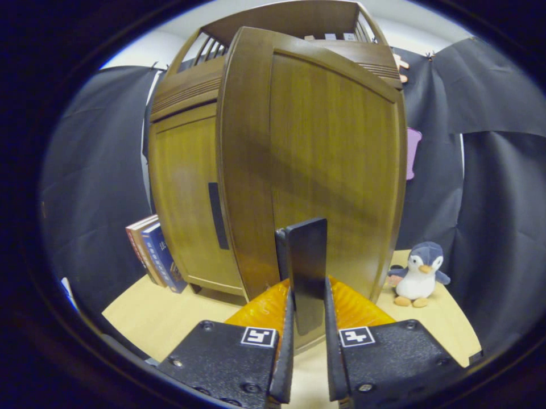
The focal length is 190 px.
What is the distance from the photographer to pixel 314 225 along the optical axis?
0.113 meters

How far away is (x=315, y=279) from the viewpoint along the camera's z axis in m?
0.120

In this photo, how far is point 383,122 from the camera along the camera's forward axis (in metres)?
0.200

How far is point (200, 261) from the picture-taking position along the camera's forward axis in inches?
17.40

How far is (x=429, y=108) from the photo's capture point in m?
0.534

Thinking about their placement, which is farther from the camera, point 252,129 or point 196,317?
point 196,317

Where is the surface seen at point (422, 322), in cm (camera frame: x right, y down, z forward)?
(37.1, 36.6, 25.2)

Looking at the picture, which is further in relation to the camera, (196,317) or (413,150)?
(413,150)

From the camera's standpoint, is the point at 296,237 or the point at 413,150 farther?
the point at 413,150

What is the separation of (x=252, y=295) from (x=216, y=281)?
35.9 centimetres

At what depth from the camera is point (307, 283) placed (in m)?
0.117

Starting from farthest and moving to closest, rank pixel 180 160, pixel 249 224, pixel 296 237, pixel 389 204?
pixel 180 160, pixel 389 204, pixel 249 224, pixel 296 237

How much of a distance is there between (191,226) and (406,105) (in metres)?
1.035

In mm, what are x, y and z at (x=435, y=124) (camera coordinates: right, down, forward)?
(783, -487, 547)

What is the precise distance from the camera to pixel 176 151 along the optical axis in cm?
35.6

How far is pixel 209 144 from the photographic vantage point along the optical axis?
32.5 cm

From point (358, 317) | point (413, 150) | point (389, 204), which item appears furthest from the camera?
point (413, 150)

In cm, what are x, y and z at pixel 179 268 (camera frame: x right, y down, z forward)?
(-30.6, 21.9, 48.7)

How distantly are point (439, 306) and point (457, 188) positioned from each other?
27.84 inches

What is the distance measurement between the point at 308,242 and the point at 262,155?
3.24 inches

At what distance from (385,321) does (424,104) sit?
3.471ft

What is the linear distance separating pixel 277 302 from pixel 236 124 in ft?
0.476

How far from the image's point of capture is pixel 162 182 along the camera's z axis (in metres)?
0.392
